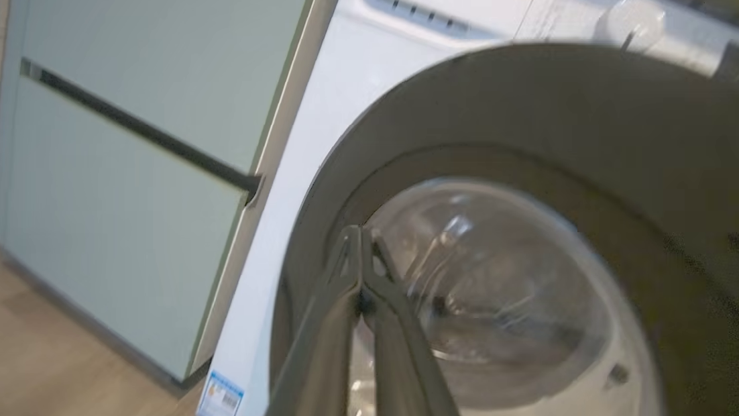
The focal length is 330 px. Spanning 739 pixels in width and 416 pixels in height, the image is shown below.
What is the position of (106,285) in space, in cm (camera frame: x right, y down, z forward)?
(-46.8, 13.9, 57.3)

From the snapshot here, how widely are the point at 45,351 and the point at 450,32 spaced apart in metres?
0.869

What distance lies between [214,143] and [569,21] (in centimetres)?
44.3

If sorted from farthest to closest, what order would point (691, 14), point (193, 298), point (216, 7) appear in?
point (193, 298) → point (216, 7) → point (691, 14)

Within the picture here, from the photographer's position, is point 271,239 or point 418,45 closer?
point 418,45

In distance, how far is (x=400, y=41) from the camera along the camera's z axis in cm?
34.9

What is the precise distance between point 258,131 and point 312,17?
0.158m

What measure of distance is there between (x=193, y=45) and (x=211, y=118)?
0.097 metres

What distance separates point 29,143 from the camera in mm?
542

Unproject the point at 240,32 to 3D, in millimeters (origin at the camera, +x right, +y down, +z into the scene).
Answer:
(-161, -218, 391)

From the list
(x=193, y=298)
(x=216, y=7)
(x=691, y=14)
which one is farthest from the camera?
(x=193, y=298)

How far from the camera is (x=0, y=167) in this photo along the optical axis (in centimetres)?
58.2

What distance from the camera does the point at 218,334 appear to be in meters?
0.542

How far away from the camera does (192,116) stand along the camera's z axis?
1.454 ft

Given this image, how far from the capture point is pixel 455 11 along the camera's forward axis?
12.91 inches

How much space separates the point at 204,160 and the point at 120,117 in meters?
0.172

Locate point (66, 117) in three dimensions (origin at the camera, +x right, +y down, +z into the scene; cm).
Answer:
(-49.8, -14.8, 50.4)

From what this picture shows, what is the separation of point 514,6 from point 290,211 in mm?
345

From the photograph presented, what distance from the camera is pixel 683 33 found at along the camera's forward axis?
0.972 feet

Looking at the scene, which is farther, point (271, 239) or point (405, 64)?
point (271, 239)

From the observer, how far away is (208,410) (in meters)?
0.583

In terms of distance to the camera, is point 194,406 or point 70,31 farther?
point 194,406

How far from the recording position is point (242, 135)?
432 mm
